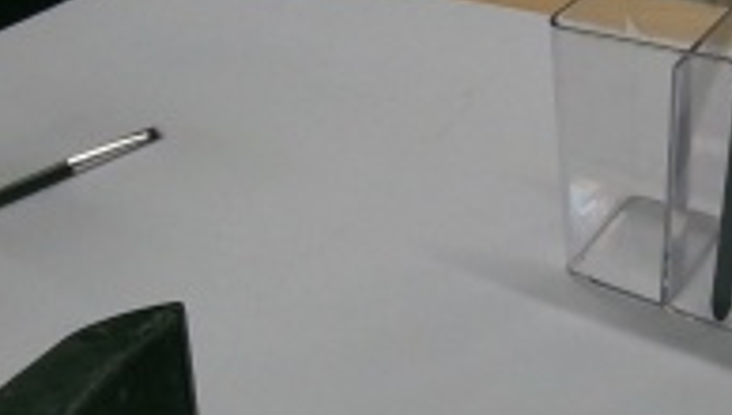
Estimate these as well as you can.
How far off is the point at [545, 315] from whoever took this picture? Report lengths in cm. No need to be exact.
29 cm.

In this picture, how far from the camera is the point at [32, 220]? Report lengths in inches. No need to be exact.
16 in.

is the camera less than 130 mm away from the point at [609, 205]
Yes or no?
No.

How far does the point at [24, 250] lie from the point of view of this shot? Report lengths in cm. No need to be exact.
39 cm.

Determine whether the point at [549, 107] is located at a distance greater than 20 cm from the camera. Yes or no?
Yes.

